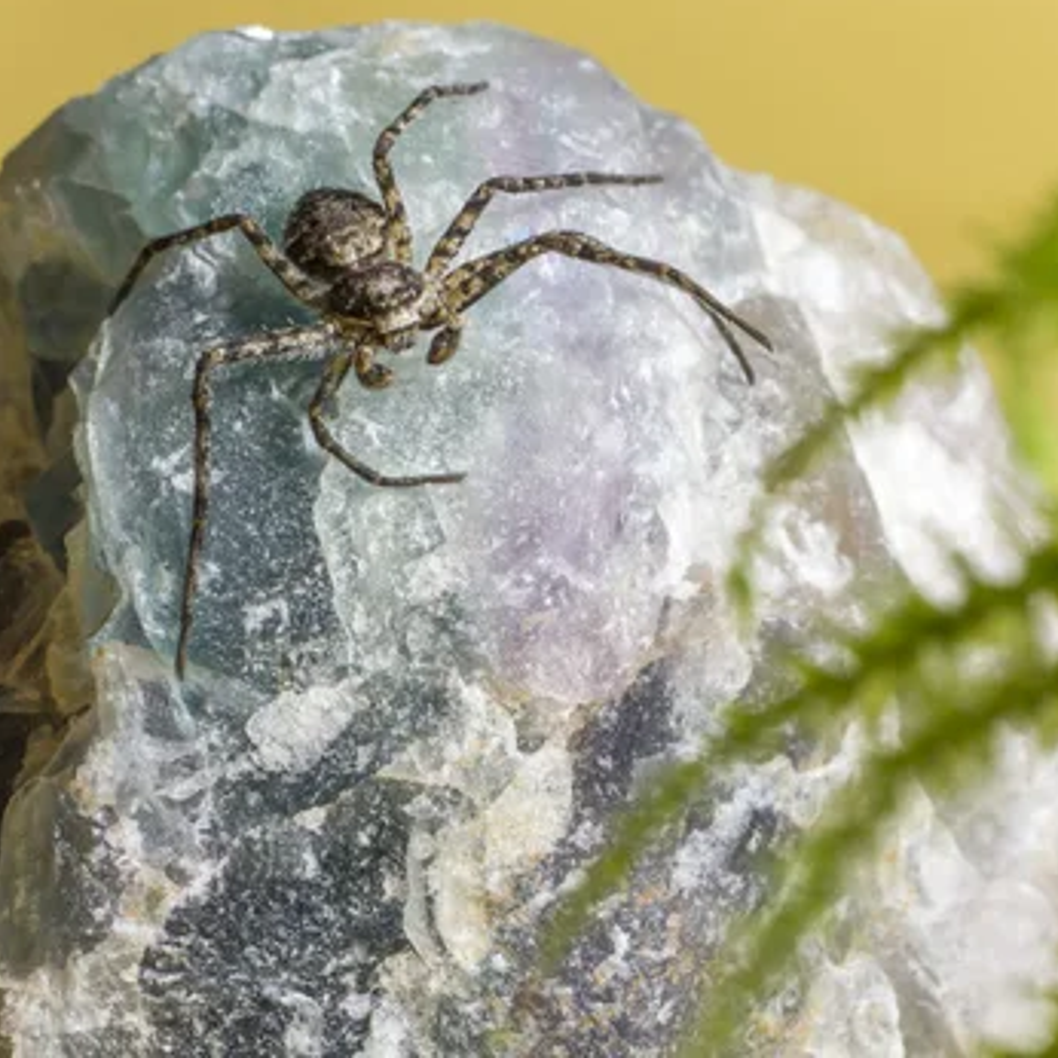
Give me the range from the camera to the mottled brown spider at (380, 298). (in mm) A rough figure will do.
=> Its depth is about 107 millimeters.
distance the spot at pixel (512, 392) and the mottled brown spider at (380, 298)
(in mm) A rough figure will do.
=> Roughly 6 millimeters in a straight line.
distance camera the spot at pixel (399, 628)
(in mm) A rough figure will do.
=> Depth: 100 millimeters.
